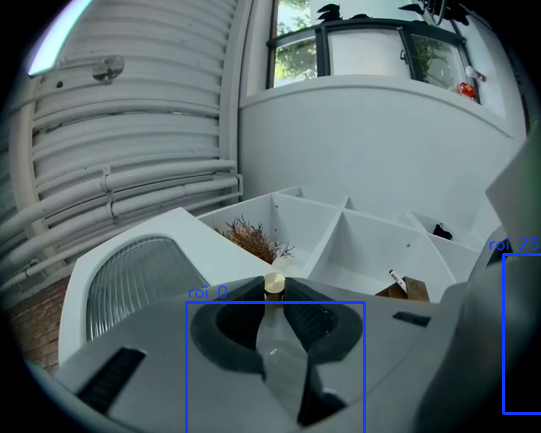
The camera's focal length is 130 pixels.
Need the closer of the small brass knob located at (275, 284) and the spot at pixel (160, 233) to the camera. small brass knob located at (275, 284)
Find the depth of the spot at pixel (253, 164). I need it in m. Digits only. 1.235
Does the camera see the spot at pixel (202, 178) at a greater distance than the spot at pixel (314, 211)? yes
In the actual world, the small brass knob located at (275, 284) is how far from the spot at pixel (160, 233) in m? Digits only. 0.206
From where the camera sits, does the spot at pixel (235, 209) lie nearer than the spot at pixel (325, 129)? yes
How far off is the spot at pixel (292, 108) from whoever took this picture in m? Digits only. 0.833
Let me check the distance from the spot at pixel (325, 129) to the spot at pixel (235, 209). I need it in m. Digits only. 0.810
